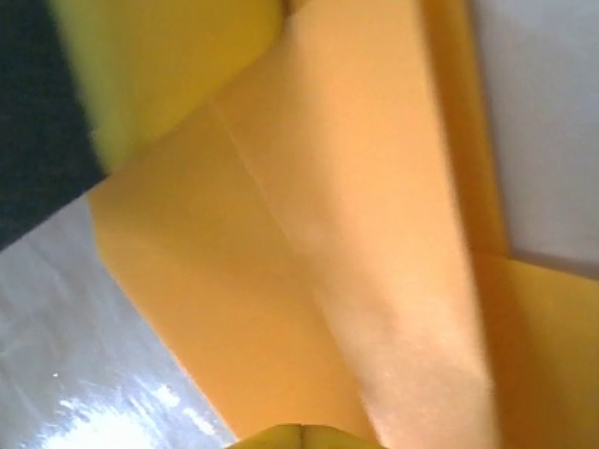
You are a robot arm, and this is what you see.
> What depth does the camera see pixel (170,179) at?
5.1 inches
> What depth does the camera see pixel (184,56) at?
3.0 inches
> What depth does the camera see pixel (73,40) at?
2.6 inches
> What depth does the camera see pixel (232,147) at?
4.4 inches
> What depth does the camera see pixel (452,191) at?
3.3 inches
